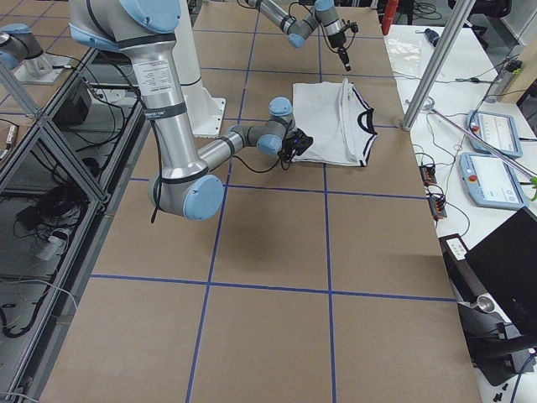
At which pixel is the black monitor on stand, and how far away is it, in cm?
(498, 326), 99.3 cm
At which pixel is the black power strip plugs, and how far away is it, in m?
(437, 204), 1.289 m
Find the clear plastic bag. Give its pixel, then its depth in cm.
(408, 57), 196.9 cm
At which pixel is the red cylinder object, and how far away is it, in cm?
(389, 13), 201.6 cm
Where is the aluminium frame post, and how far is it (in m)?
(461, 14), 1.012 m
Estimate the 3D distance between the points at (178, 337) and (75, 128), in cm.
221.2
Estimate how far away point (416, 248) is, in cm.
110.2
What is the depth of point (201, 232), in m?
1.135
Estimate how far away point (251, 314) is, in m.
0.968
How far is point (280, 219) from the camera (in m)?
1.165
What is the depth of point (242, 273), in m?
1.047
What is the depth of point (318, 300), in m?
0.994
